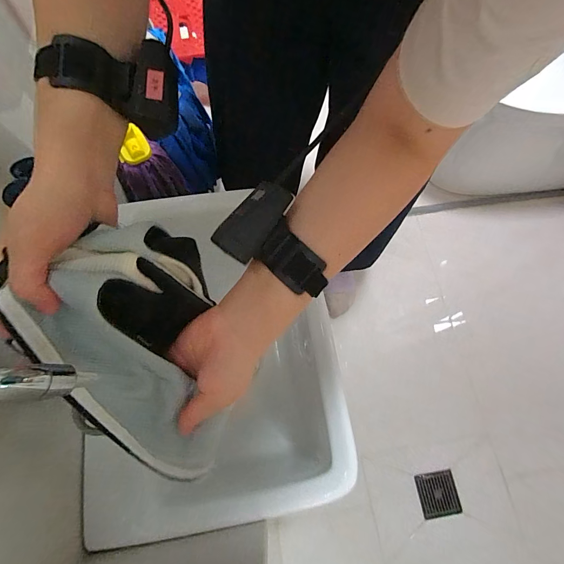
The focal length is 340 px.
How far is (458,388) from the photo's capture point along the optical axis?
0.921 metres

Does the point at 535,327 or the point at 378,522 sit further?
the point at 535,327

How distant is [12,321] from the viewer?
0.752ft

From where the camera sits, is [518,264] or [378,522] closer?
[378,522]

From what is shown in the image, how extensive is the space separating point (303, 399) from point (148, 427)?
0.368 m

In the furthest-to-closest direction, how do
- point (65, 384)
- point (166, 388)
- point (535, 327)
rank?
point (535, 327)
point (166, 388)
point (65, 384)

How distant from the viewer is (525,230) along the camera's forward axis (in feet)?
3.443

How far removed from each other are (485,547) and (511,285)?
708mm

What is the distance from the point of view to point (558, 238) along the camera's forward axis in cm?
103.3

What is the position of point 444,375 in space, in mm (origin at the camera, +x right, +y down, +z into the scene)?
(455, 264, 947)

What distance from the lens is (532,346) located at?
1012 mm

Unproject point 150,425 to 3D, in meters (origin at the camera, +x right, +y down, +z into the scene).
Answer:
(-0.118, 0.128, 0.295)

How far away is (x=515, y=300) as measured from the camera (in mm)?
1041

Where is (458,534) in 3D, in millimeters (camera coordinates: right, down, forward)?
(404, 581, 765)

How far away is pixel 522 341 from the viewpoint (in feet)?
3.303

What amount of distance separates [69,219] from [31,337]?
8.8 cm

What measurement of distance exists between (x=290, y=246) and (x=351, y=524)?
0.782 meters

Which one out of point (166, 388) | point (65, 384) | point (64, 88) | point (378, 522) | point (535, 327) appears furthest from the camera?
point (535, 327)

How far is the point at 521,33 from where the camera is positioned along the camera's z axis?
0.557ft

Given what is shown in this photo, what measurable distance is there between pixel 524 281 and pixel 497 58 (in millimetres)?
1077

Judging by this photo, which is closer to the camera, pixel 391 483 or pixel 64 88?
pixel 64 88

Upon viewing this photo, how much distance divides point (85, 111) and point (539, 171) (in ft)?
3.958

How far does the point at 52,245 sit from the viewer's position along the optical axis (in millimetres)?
231
